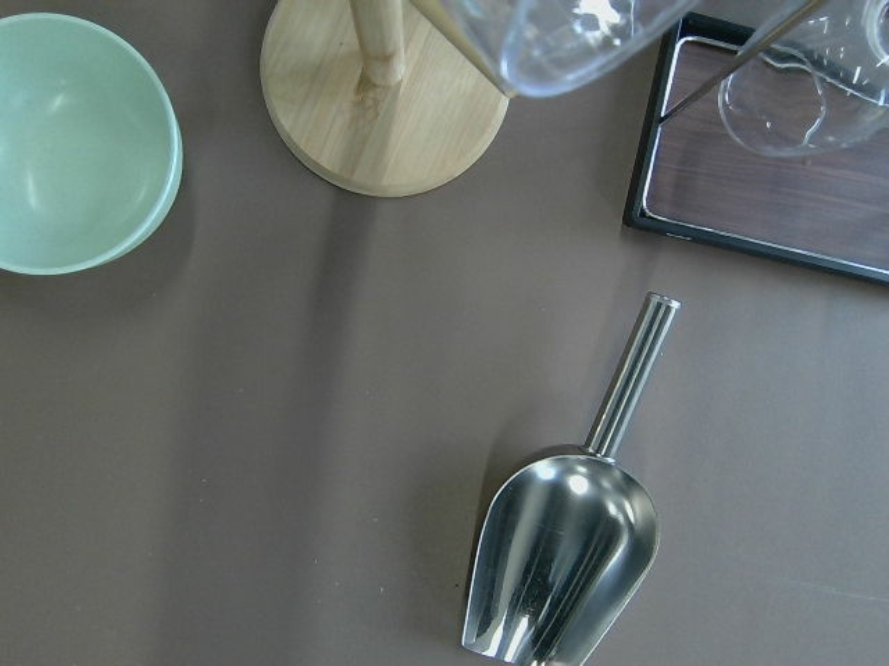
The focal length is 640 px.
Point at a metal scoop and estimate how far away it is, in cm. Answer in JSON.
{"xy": [561, 554], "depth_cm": 37.3}
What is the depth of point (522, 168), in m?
0.40
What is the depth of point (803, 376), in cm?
40.4
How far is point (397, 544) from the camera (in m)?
0.39
